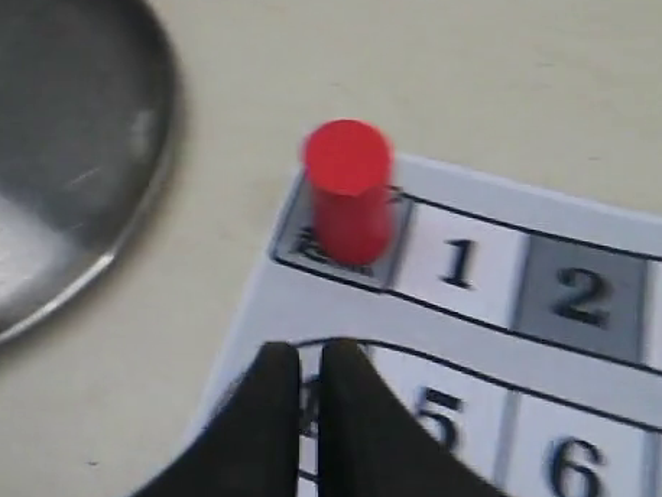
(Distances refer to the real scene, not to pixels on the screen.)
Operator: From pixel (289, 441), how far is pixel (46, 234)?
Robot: Approx. 24.6 cm.
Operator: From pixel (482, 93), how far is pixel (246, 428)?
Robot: Approx. 28.0 cm.
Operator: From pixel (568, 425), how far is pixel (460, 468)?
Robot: Approx. 19.8 cm.
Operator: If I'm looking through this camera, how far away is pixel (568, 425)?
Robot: Approx. 26.1 cm.
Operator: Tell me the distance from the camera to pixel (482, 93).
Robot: Approx. 33.6 cm.
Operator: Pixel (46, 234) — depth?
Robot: Approx. 30.1 cm.
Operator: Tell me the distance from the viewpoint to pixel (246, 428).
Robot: Approx. 8.6 cm.
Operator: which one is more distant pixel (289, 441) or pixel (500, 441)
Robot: Pixel (500, 441).
